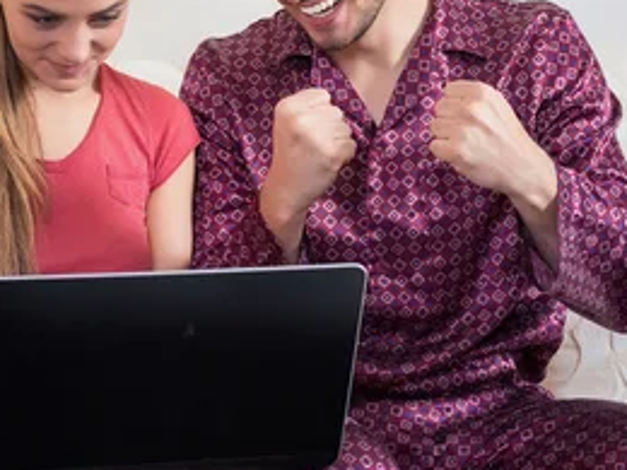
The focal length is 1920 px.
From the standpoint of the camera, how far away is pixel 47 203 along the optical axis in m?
1.94

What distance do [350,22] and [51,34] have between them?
0.33 metres

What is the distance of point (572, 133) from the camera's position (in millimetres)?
2050

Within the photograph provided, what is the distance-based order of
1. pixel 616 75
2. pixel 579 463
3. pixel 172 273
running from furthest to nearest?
pixel 616 75 > pixel 579 463 > pixel 172 273

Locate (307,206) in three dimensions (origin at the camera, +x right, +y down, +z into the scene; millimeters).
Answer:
(-6, -29, 1930)

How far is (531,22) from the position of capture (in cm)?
209

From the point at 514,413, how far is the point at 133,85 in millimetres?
537

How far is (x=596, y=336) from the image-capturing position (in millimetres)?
2406

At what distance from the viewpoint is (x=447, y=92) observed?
1.89 metres

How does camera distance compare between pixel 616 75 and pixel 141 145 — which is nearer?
pixel 141 145

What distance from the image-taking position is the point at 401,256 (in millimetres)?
2040

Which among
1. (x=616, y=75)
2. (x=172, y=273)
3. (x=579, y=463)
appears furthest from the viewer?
(x=616, y=75)

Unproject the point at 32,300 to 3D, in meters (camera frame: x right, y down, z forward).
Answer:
(-0.23, 0.05, 1.57)

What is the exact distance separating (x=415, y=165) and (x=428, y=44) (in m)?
0.14

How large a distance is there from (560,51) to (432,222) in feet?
0.80

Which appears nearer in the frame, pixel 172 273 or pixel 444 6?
pixel 172 273

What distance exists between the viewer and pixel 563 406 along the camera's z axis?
6.64 feet

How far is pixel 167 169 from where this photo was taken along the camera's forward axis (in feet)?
6.65

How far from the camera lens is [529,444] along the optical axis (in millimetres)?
1973

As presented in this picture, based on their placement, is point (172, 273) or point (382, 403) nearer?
point (172, 273)

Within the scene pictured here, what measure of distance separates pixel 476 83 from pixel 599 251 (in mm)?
213

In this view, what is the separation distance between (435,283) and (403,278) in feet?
0.11

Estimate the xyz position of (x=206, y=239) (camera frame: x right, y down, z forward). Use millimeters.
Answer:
(-113, 5, 2027)
